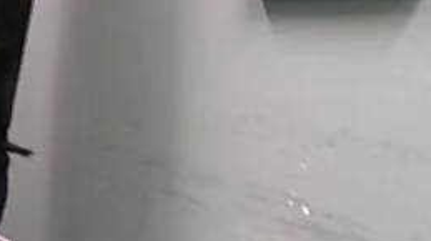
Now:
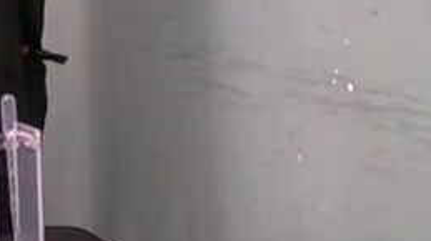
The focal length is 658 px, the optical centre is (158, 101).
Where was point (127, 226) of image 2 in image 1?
out of view
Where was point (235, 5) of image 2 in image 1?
[201, 121]
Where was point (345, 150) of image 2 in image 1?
out of view
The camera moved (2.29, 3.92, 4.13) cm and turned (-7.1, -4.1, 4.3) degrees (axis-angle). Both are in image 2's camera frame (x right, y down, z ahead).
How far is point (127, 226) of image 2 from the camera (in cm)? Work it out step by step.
In image 1: out of view, so can't triangulate
Depth ≈ 134.9 cm
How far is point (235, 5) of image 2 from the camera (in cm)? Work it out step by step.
In image 1: (201, 121)
Lens distortion: small
Without the rotation = (201, 121) rotated by (7.1, 4.1, -4.3) degrees = (247, 34)
Disparity in y = 34 - 5 = 29 px
Pixels from centre = 34 - 101 = -67 px
Depth = (focal length × move down - pixels from centre × move ahead) / disparity = (658 × 3.92 - (-67) × 4.13) / 29 = (2579.36 - (-276.71)) / 29 = 2856.07 / 29 = 98.5 cm
